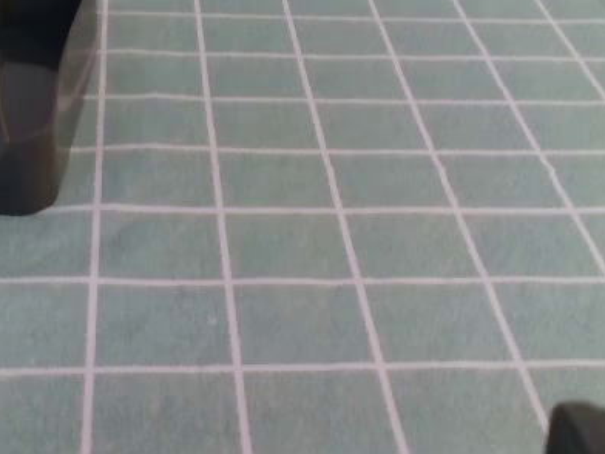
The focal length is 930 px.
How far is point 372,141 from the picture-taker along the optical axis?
0.411 m

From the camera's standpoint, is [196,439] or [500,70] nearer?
[196,439]

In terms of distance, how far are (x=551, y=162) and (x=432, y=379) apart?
14.3 cm

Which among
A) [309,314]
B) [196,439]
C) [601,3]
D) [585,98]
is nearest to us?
[196,439]

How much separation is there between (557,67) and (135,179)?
0.754 ft

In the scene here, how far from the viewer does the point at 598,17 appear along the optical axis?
20.56 inches

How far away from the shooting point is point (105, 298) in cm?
32.1

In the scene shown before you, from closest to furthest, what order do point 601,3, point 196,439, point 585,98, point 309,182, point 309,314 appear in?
point 196,439
point 309,314
point 309,182
point 585,98
point 601,3

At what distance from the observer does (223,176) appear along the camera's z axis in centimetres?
38.0

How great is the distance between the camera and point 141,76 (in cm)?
42.7

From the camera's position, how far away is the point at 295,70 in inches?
17.62

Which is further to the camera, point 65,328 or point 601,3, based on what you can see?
point 601,3

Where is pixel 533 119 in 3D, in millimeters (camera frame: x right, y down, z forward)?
(106, -49, 440)

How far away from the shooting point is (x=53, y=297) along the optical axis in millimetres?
318

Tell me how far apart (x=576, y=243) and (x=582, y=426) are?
0.281 metres

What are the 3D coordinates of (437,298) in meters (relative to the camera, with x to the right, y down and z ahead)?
(0.049, 0.026, 0.344)

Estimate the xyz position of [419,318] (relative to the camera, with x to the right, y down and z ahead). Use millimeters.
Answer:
(41, 33, 336)

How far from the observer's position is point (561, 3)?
52.8 cm

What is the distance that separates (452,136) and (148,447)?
0.211 meters

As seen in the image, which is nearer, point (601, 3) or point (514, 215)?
point (514, 215)

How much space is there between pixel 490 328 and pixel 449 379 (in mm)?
30

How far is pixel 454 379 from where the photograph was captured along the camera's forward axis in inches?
12.50

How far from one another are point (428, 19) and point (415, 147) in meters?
0.116
